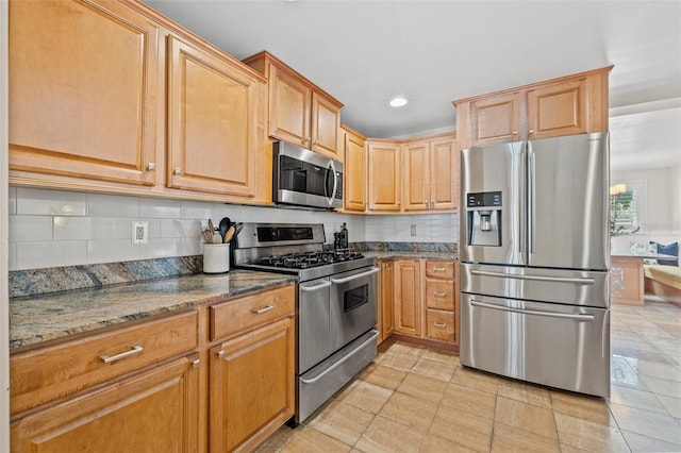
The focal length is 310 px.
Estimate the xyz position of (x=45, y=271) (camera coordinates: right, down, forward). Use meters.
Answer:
(-1.28, 0.20, 1.32)

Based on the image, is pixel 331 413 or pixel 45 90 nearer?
pixel 45 90

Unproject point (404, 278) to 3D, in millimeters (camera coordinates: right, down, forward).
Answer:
(648, 520, 3078)

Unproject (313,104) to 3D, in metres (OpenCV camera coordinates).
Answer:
(-0.22, -0.97, 2.43)

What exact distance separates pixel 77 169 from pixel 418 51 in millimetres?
1970

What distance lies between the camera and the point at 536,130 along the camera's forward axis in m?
2.39

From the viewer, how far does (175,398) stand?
1180 mm

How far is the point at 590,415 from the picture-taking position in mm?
1927

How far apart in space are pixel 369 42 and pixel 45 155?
1.73 meters

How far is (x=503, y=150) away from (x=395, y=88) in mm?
1000

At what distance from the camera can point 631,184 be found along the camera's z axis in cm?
668

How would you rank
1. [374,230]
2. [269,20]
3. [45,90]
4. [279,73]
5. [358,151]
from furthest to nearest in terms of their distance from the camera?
1. [374,230]
2. [358,151]
3. [279,73]
4. [269,20]
5. [45,90]

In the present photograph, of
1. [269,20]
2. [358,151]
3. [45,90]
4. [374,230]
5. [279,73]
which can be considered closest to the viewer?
[45,90]

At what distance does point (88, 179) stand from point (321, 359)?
156 cm

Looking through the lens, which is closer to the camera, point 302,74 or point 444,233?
point 302,74

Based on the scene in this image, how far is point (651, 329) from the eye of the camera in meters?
3.52

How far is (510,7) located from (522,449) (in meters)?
2.34

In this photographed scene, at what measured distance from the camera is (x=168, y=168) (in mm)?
1496

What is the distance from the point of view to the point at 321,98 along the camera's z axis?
2.54 meters

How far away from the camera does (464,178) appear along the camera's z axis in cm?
253

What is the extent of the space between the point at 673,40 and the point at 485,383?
8.38 ft

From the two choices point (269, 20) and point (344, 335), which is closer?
point (269, 20)

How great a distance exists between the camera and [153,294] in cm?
132
